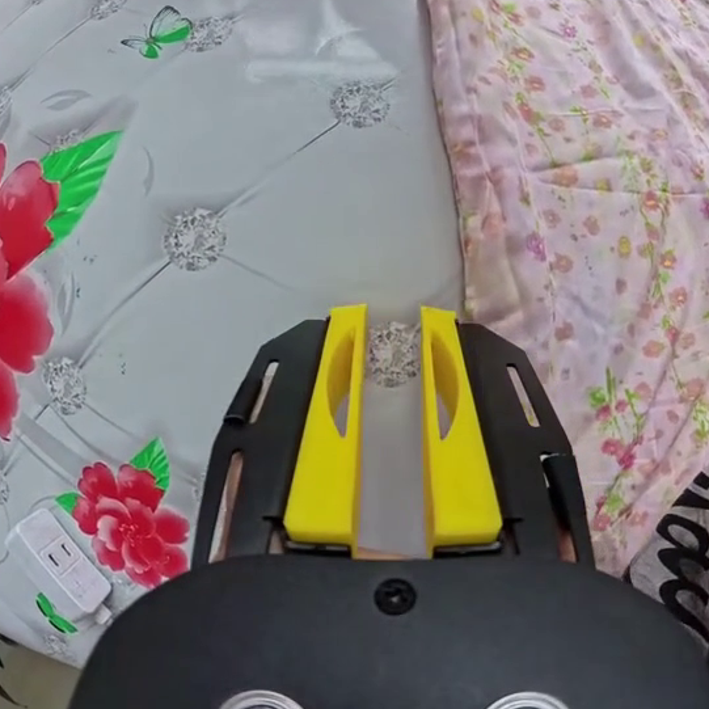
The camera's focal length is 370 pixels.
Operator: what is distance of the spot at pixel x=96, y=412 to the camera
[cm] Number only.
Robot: 17.4
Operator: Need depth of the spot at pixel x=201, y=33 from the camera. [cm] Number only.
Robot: 16.3
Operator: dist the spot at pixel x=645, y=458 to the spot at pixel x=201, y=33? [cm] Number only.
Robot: 38.4
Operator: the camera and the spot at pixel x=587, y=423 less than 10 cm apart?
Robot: no
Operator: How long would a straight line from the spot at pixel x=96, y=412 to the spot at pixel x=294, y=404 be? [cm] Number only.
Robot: 15.3
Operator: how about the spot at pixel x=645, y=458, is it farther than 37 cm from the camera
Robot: no
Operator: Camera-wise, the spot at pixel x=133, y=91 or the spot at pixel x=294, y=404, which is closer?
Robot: spot at pixel x=294, y=404
